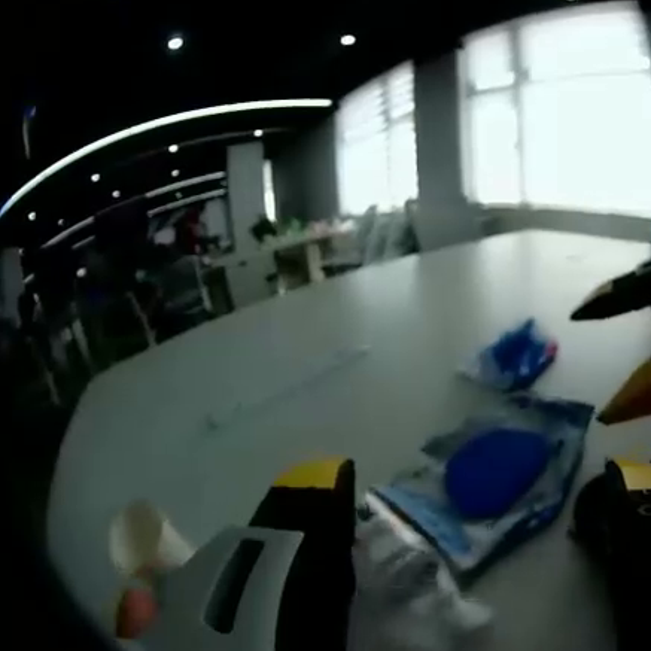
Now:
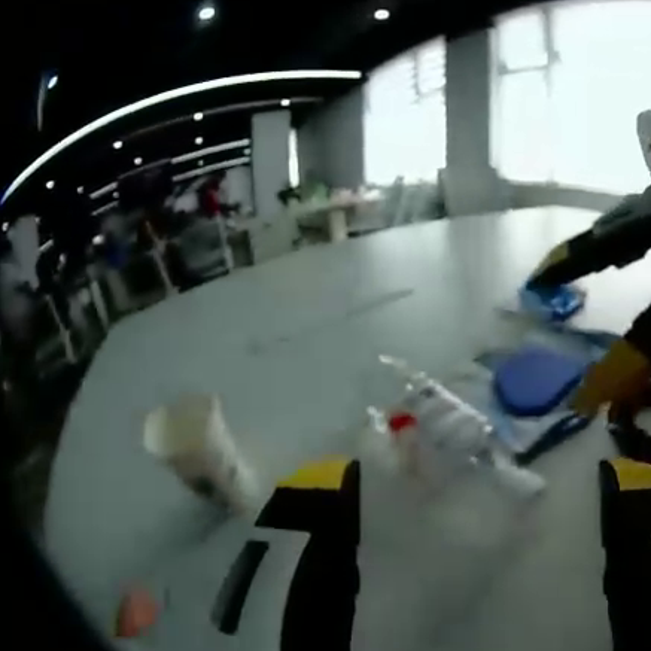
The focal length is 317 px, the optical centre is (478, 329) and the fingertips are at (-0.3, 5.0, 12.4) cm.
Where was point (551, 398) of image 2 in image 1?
[509, 494]
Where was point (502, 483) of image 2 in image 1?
[443, 617]
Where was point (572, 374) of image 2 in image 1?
[534, 459]
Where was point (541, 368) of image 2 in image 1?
[497, 456]
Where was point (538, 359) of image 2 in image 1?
[494, 444]
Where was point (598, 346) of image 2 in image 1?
[564, 420]
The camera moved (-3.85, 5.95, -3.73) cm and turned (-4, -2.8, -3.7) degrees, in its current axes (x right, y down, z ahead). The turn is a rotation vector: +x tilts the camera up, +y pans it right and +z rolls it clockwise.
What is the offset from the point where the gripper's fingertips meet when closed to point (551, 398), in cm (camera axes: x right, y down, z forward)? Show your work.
Same point in image 1: (509, 494)
Lens distortion: too large to triangulate
Depth by eye ≈ 27.7 cm
Right of the camera ≈ 6.7 cm
Down from the camera ≈ 6.2 cm
From the fingertips = (right, down, depth) − fingertips = (6.7, 6.2, 27.7) − (-0.3, 5.0, 12.4) = (7.0, 1.2, 15.3) cm
Between the fingers? no
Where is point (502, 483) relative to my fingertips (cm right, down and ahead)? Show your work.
Same point in image 1: (443, 617)
Lens distortion: too large to triangulate
Depth by eye ≈ 17.6 cm
Right of the camera ≈ 1.5 cm
Down from the camera ≈ 9.3 cm
From the fingertips = (right, down, depth) − fingertips = (1.5, 9.3, 17.6) − (-0.3, 5.0, 12.4) = (1.8, 4.3, 5.2) cm
Between the fingers? no
